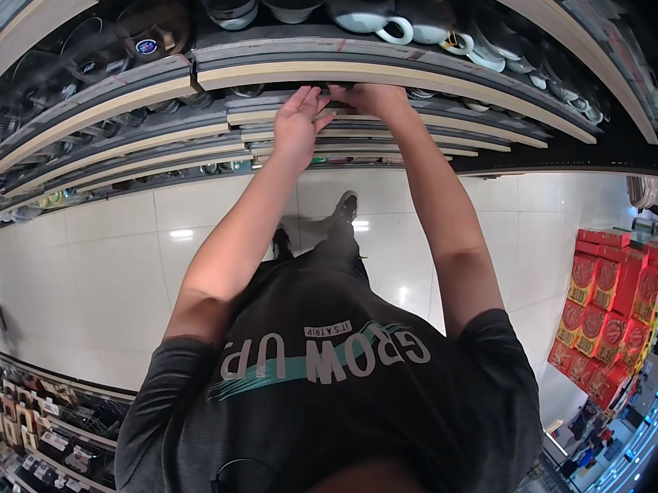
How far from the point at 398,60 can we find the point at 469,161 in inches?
38.86

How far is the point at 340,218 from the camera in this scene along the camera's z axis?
130.9 cm

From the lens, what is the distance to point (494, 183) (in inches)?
61.08

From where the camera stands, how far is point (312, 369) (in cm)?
24.0

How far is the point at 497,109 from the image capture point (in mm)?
491

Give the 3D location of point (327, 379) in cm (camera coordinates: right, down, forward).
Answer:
(0.1, 12.4, 22.8)

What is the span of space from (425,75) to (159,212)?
55.86 inches

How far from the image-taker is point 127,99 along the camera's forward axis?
0.23 m

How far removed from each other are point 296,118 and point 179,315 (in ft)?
1.01

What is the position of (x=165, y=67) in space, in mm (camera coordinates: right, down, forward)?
(-189, -221, 224)

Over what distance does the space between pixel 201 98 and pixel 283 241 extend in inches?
37.65

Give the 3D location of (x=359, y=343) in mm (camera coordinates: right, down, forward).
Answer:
(34, 102, 270)

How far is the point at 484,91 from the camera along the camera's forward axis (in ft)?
1.13

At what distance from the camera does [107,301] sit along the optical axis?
1.30 meters

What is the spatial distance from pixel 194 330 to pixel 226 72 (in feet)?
1.01

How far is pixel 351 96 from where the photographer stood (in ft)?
1.20

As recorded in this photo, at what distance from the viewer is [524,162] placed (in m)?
0.87

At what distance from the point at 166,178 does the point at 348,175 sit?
916 millimetres
